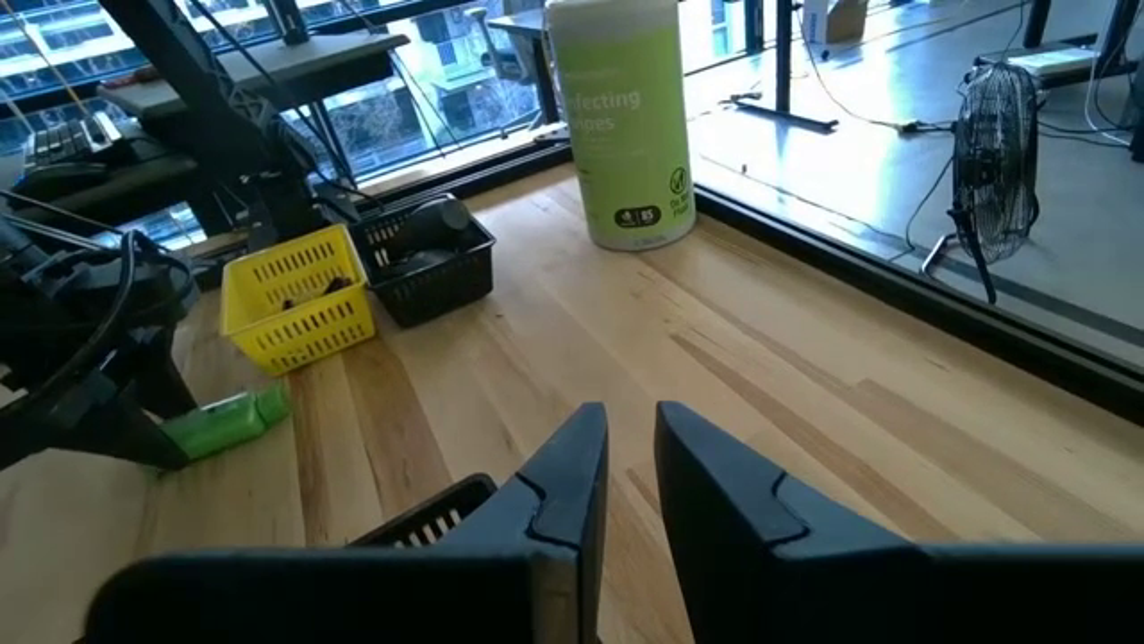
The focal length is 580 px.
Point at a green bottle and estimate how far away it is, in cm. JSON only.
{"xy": [233, 421], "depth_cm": 40.6}
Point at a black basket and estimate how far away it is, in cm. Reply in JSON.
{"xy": [422, 294], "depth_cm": 48.3}
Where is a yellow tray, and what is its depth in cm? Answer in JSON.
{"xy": [283, 337], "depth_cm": 45.2}
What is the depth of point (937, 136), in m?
2.654
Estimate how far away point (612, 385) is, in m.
0.392
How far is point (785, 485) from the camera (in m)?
0.071
